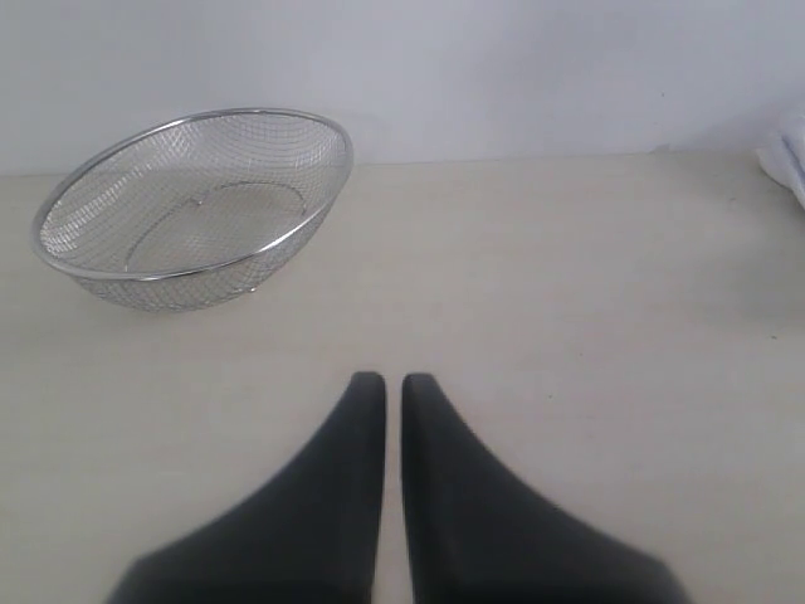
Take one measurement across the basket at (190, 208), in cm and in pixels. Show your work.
Real size ~ 24.9 cm
Opposite edges: (47, 264), (352, 156)
Size in the image = sqrt((352 - 47)**2 + (264 - 156)**2) = 324 px
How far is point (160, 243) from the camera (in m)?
0.532
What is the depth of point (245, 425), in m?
0.365
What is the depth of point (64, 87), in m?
0.604
